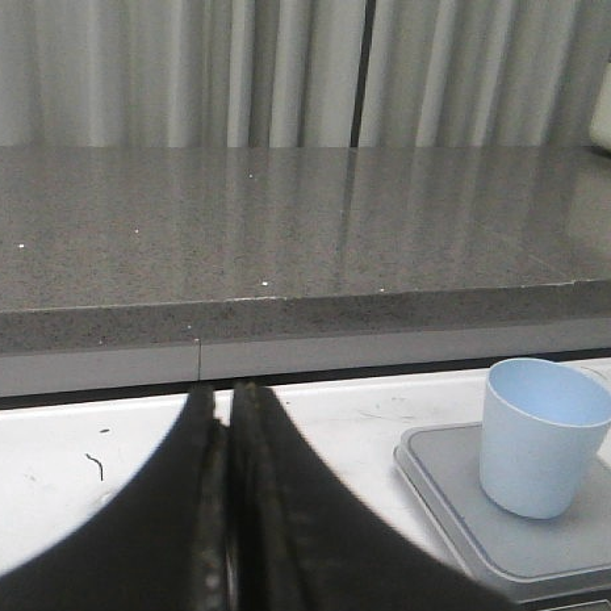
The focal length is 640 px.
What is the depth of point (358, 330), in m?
0.614
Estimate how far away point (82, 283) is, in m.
0.594
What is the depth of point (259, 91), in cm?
116.5
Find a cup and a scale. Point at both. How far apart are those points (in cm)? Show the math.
Cup: at (542, 456), depth ≈ 39.3 cm
Scale: at (580, 568), depth ≈ 38.9 cm
Gap in the image plane ≈ 7.0 cm
Depth gap = 39.3 - 38.9 = 0.4 cm
Straight-line distance = √(gap in the image plane² + depth gap²) = √(7.0² + 0.4²) = 7.0 cm
